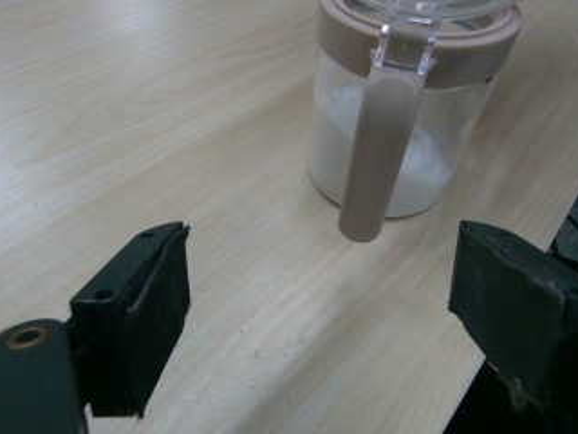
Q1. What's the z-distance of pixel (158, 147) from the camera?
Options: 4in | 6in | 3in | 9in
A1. 9in

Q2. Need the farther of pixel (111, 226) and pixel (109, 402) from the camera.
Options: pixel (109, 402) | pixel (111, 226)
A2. pixel (111, 226)

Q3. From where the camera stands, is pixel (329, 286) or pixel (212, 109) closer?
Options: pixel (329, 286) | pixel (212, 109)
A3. pixel (329, 286)

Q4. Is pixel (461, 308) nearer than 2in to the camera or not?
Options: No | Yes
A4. No

